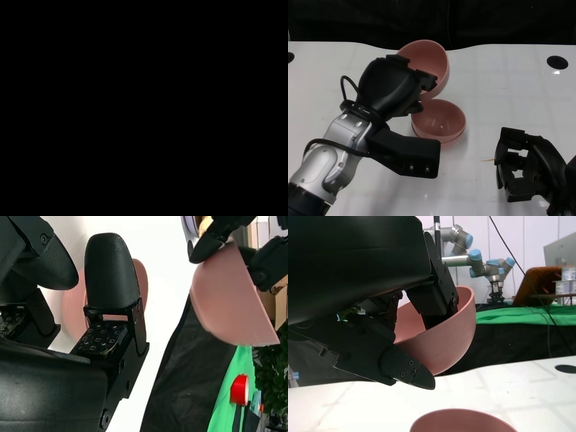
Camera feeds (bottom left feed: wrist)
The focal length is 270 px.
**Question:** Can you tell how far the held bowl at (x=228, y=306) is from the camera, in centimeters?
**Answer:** 26.8 centimeters from the camera.

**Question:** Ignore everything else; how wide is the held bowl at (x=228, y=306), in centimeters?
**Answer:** The held bowl at (x=228, y=306): about 7.0 centimeters.

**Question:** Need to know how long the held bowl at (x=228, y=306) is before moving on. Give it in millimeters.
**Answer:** Best guess, 101 millimeters.

